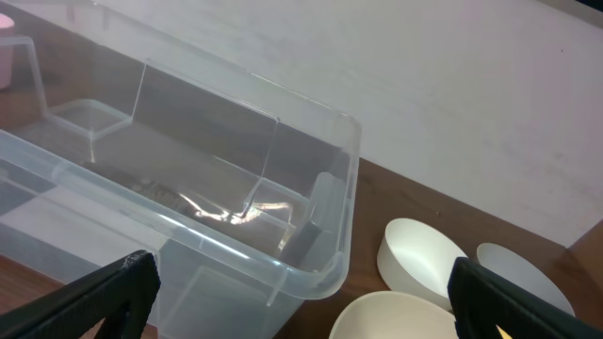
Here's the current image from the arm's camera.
- am i right that point 573,24 is further from camera than point 326,303
A. No
B. Yes
- B
- What's the depth of point 231,105 in this frame?
A. 376 mm
B. 699 mm
- A
- Report the depth value at point 320,92.
A. 557 mm
B. 122 mm
C. 261 mm
- A
- camera to point 181,266 distance pls
A. 783 mm
B. 362 mm
C. 167 mm
D. 77 mm
- C
- From the camera's point of view, how much farther is point 412,117 than point 434,301?
A. 473 mm
B. 233 mm
- B
- how far point 181,266 from point 434,301
A. 406 mm
B. 604 mm
C. 273 mm
- C
